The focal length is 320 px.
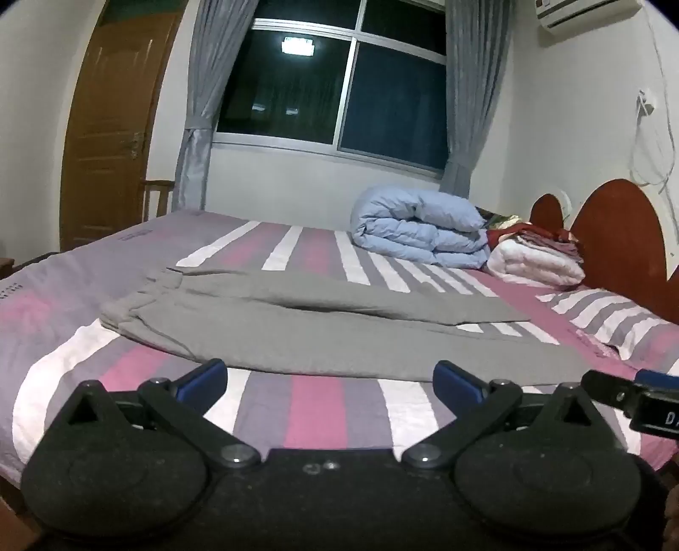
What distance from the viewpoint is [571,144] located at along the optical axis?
1248 mm

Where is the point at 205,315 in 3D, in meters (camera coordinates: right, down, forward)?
(-0.190, 0.036, 0.445)

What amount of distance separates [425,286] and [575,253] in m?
0.966

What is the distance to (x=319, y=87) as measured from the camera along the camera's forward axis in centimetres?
179.0

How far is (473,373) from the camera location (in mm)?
432

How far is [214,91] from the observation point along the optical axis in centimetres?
155.8

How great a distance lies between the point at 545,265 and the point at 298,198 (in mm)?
1467

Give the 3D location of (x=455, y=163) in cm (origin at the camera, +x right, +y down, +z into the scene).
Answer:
(81.2, -84.9, 186.9)

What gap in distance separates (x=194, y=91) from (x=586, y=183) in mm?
2289

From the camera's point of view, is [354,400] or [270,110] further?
[270,110]

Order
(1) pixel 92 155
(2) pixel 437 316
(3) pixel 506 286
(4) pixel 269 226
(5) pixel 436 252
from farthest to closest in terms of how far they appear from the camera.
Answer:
(1) pixel 92 155 → (4) pixel 269 226 → (5) pixel 436 252 → (3) pixel 506 286 → (2) pixel 437 316

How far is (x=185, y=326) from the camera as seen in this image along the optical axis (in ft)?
1.329

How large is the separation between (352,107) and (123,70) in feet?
5.512

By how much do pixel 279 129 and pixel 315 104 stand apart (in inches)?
11.90

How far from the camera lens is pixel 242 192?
188.5 centimetres

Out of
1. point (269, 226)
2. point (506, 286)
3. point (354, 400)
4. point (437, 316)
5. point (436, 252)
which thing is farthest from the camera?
point (269, 226)

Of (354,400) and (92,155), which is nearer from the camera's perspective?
(354,400)

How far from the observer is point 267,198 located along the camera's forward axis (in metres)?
1.915

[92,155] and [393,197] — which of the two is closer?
[393,197]

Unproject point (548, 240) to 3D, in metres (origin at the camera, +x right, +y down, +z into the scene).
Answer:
(0.928, -0.218, 1.120)

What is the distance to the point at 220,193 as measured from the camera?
186.8 cm

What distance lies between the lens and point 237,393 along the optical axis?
0.991 feet

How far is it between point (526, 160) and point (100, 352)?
90.97 inches
